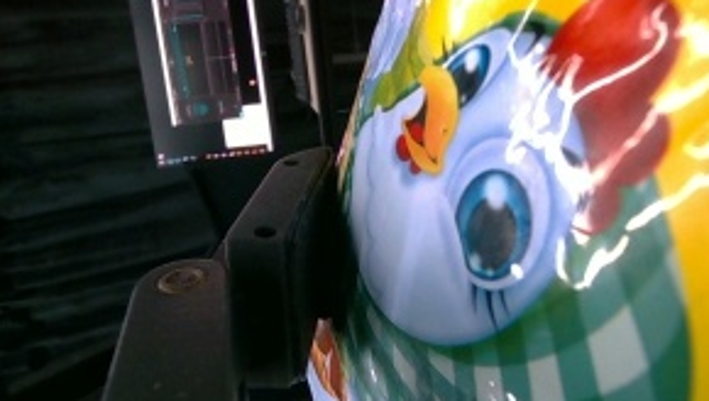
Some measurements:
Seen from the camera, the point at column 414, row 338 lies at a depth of 0.08 metres.
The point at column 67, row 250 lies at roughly 2.33 metres from the camera.
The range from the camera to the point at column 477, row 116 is 0.07 metres.
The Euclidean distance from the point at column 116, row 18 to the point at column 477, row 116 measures 2.36 metres.
